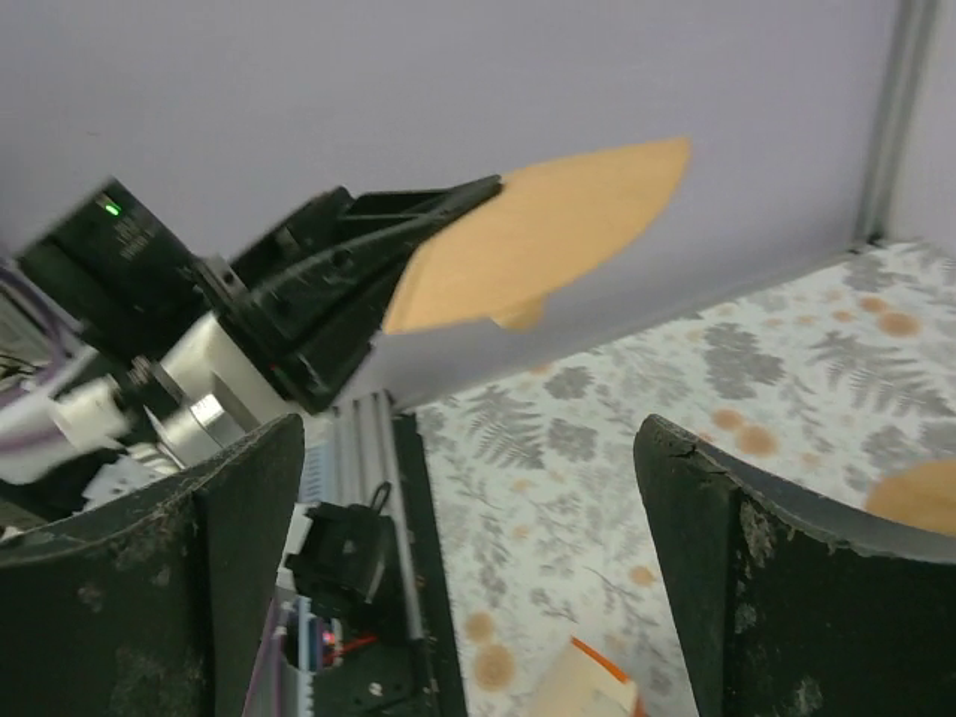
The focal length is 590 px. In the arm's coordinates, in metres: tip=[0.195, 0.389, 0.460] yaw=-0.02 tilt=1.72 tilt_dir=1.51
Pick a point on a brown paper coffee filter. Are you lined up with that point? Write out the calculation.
Brown paper coffee filter: pixel (562, 215)
Going straight down, the gripper lands: below the image
Offset right in the image ≈ 0.038 m
Offset up in the image ≈ 0.111 m
Image right, in the arm's axes = (cos(yaw), sin(yaw)) = (cos(-0.02), sin(-0.02)) = (1.000, -0.020)
Image up, in the arm's axes = (-sin(yaw), cos(yaw)) = (0.020, 1.000)
Move = offset right × image right + offset up × image up = 0.038 × (1.000, -0.020) + 0.111 × (0.020, 1.000) = (0.040, 0.110) m
Target = tip + move = (0.195, 0.389) + (0.040, 0.110) = (0.235, 0.499) m
Distance to move = √(0.040² + 0.110²) = 0.117 m
Lined up (within 0.02 m)? 0.117 ≥ 0.02, so no
